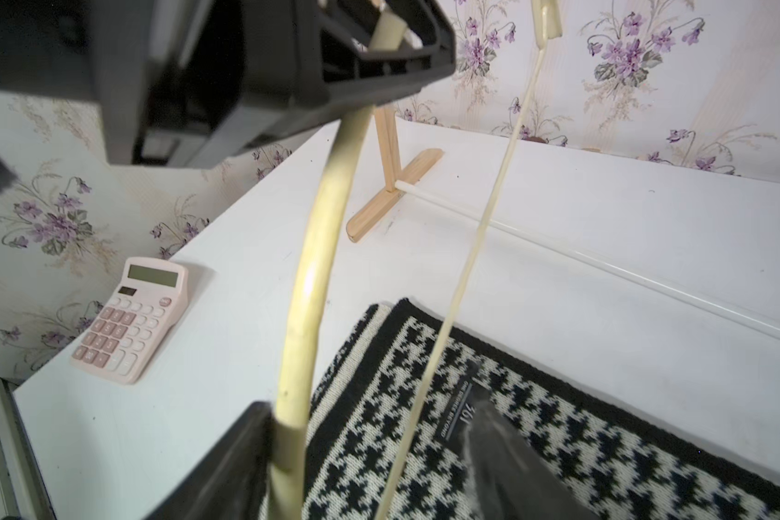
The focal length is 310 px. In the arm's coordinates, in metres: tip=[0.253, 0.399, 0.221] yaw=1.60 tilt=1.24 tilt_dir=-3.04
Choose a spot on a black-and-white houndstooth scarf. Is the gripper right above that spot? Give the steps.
Black-and-white houndstooth scarf: pixel (634, 472)
Spot straight below the gripper: (419, 504)
Error right in the picture ≈ 0.154 m
Error up in the picture ≈ 0.016 m
Picture right, in the arm's axes = (cos(yaw), sin(yaw)) = (cos(1.60), sin(1.60)) = (-0.029, 1.000)
Picture up, in the arm's axes = (-sin(yaw), cos(yaw)) = (-1.000, -0.029)
Move = error right × picture right + error up × picture up = 0.154 × (-0.029, 1.000) + 0.016 × (-1.000, -0.029) = (-0.020, 0.154) m
Goal = tip + move = (0.253, 0.399) + (-0.020, 0.154) = (0.233, 0.553) m
Length of the move = √((-0.020)² + 0.154²) = 0.155 m
Lined up (within 0.02 m)? 0.155 ≥ 0.02, so no
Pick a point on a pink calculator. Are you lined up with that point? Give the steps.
Pink calculator: pixel (144, 307)
Spot straight below the gripper: (419, 504)
Error right in the picture ≈ -0.342 m
Error up in the picture ≈ 0.197 m
Picture right, in the arm's axes = (cos(yaw), sin(yaw)) = (cos(1.60), sin(1.60)) = (-0.029, 1.000)
Picture up, in the arm's axes = (-sin(yaw), cos(yaw)) = (-1.000, -0.029)
Move = error right × picture right + error up × picture up = -0.342 × (-0.029, 1.000) + 0.197 × (-1.000, -0.029) = (-0.187, -0.348) m
Goal = tip + move = (0.253, 0.399) + (-0.187, -0.348) = (0.066, 0.051) m
Length of the move = √((-0.187)² + (-0.348)²) = 0.395 m
Lined up (within 0.02 m)? 0.395 ≥ 0.02, so no
